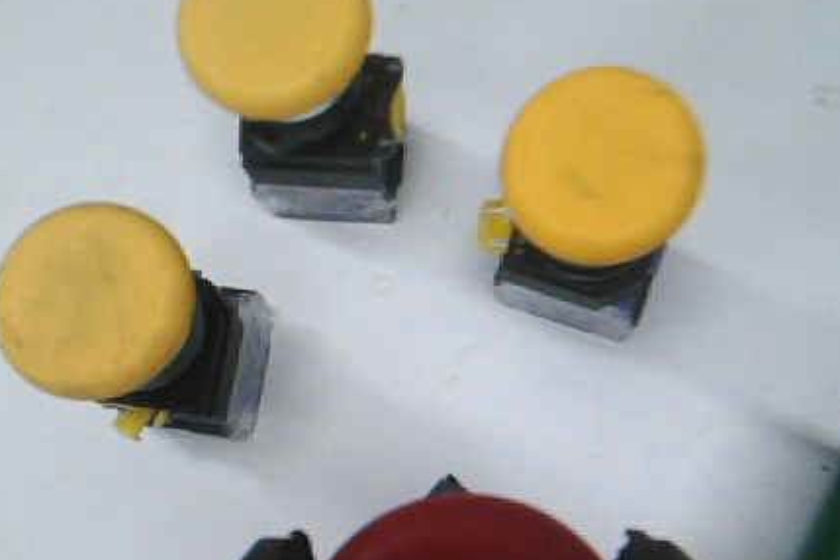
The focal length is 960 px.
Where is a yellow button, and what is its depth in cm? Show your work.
Location: (604, 161)
Opposite edges: (502, 166), (703, 166)
Size in the image = 703 - 502 = 201 px
Real size ~ 3.8 cm
Depth = focal length * real size / size in the image = 960 * 3.8 / 201 = 18.1 cm
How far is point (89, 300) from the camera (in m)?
0.182
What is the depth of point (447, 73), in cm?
26.5
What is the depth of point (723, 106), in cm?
25.9
